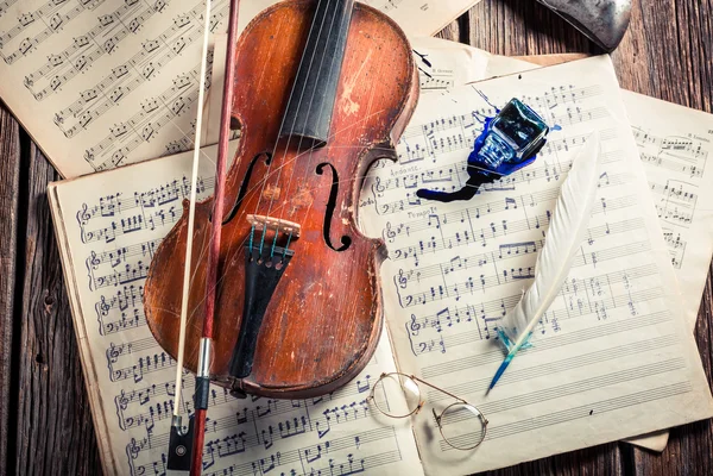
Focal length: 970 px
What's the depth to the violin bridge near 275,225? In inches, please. 30.5 in.
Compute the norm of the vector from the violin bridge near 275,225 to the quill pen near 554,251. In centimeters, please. 26.1 cm.
